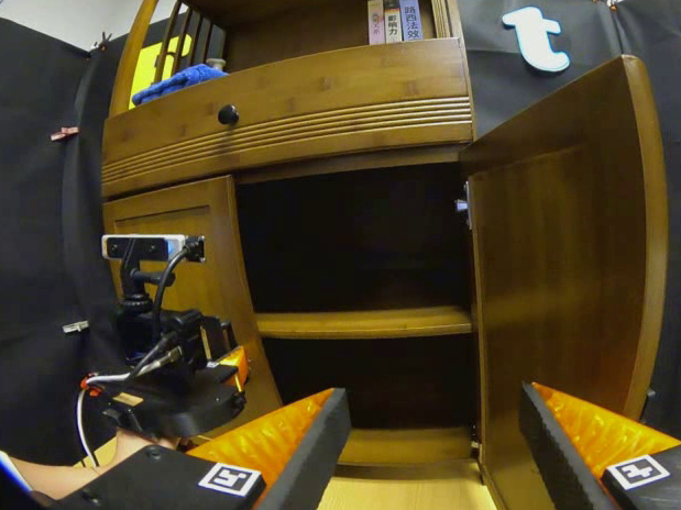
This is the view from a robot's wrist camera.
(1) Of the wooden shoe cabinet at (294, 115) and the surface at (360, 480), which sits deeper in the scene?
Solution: the surface at (360, 480)
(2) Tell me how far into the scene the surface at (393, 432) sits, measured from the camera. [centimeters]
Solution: 57.2 centimeters
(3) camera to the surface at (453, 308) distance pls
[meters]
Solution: 0.454 meters
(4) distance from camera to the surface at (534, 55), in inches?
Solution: 30.5 inches
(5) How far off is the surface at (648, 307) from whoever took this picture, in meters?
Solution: 0.083 meters
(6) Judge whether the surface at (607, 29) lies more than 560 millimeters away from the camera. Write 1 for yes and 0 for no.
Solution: 1
